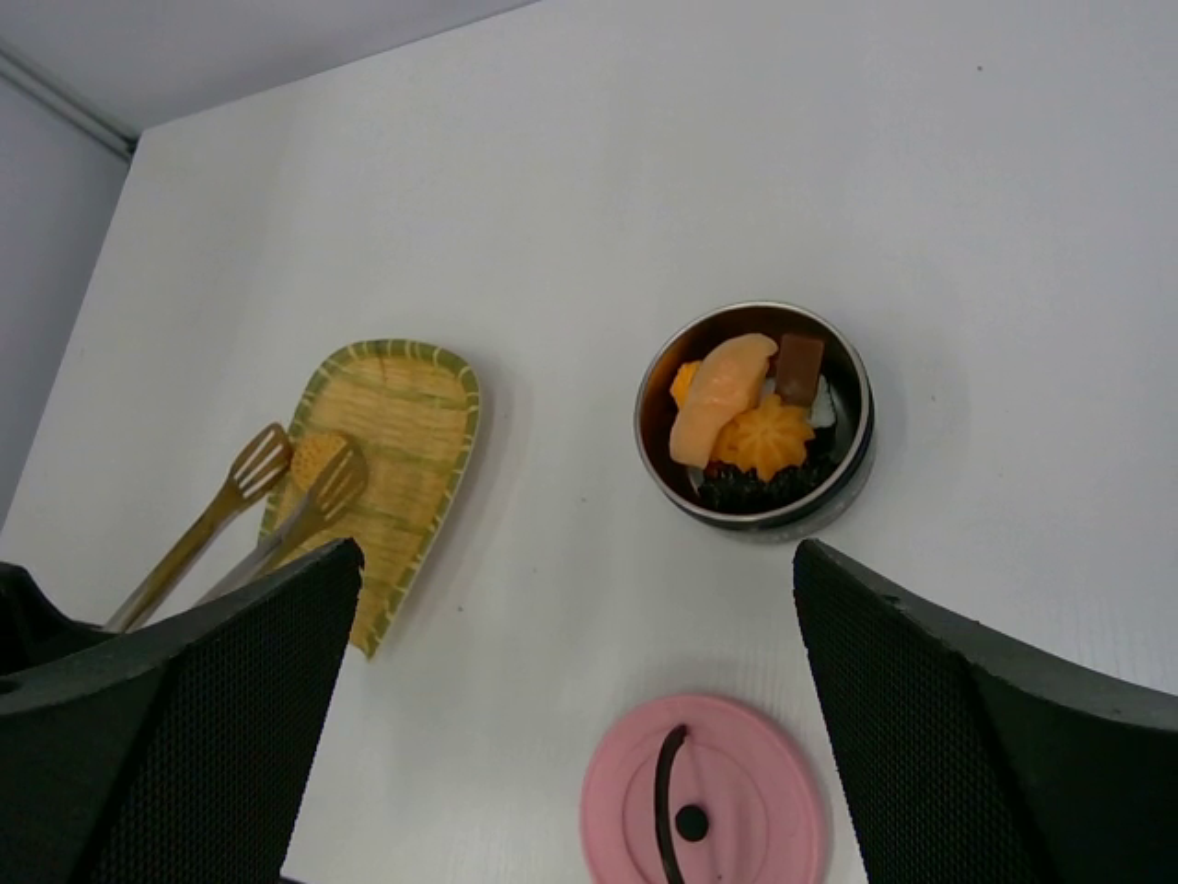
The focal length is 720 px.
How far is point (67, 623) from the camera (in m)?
0.312
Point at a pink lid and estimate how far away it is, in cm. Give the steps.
Position in the image: (757, 792)
Edges: (582, 788), (816, 788)
Apparent size = 816 - 582 = 234 px
Real size ≈ 12.1 cm
Depth = focal length × real size / apparent size = 720 × 12.1 / 234 = 37.2 cm
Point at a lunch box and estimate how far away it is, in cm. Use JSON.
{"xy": [757, 525], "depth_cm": 35.1}
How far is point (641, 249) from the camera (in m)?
0.496
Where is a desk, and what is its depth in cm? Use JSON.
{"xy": [921, 185], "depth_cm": 42.5}
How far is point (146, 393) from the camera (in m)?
0.689
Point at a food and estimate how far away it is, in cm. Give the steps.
Position in the image: (724, 396)
Edges: (688, 466), (751, 334)
Apparent size = √((751 - 688)² + (466 - 334)²) = 146 px
Real size ≈ 7.5 cm
Depth = focal length × real size / apparent size = 720 × 7.5 / 146 = 37.0 cm
